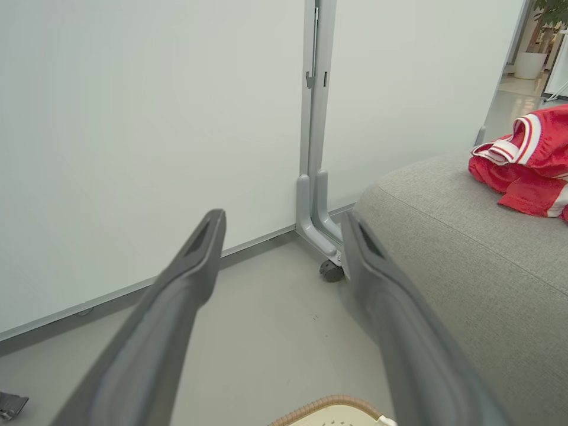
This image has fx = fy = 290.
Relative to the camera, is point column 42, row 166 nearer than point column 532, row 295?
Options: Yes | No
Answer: No
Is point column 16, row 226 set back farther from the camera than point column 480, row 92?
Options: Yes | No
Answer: No
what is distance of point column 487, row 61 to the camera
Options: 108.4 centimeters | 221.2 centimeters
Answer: 108.4 centimeters
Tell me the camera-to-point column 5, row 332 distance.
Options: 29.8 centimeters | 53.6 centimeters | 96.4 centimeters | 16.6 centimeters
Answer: 53.6 centimeters
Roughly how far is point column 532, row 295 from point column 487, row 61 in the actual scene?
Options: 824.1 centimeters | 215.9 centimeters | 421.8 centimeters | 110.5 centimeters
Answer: 110.5 centimeters
